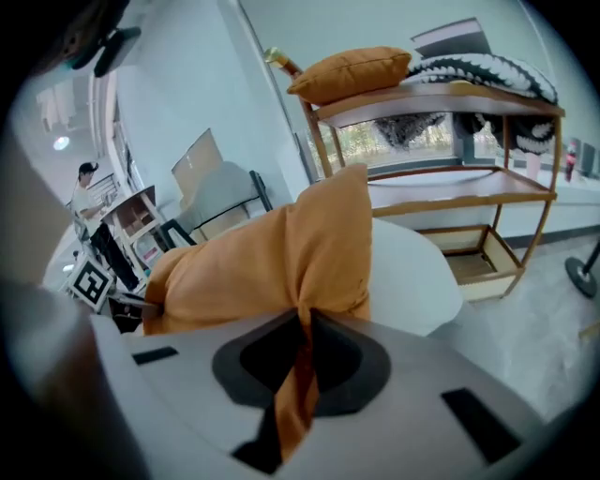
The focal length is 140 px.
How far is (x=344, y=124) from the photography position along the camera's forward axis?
0.362 m

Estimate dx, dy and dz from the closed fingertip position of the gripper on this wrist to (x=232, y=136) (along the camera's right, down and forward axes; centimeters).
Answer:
(-37.1, -59.5, 48.4)

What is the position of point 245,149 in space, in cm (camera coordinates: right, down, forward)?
(-30.1, -46.1, 61.3)

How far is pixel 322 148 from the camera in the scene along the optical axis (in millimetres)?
272

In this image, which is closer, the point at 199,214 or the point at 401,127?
the point at 401,127

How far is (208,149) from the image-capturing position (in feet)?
2.177

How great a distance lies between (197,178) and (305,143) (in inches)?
30.24

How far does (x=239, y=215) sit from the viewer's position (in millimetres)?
871

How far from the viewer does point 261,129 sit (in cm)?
52.7

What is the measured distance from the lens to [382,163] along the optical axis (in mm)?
691

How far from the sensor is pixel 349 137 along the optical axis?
674mm

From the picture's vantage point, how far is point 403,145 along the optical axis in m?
0.398

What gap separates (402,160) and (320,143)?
68.3 centimetres

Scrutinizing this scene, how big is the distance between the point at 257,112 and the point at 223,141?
271 mm

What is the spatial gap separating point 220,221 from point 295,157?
697mm

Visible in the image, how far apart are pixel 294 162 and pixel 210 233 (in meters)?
0.922

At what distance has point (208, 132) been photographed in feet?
1.997

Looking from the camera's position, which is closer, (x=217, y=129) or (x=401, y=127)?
(x=401, y=127)

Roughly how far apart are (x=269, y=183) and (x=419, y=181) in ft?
2.167

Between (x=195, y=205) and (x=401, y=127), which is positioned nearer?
(x=401, y=127)

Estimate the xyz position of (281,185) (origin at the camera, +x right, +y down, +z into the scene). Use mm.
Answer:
(-114, -275, 671)

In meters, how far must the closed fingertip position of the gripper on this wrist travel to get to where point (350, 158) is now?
0.875

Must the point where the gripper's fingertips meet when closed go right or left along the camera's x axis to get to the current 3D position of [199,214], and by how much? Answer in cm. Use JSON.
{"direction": "left", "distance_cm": 57.5}

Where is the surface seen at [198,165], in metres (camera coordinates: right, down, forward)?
(-0.704, -0.497, 0.743)
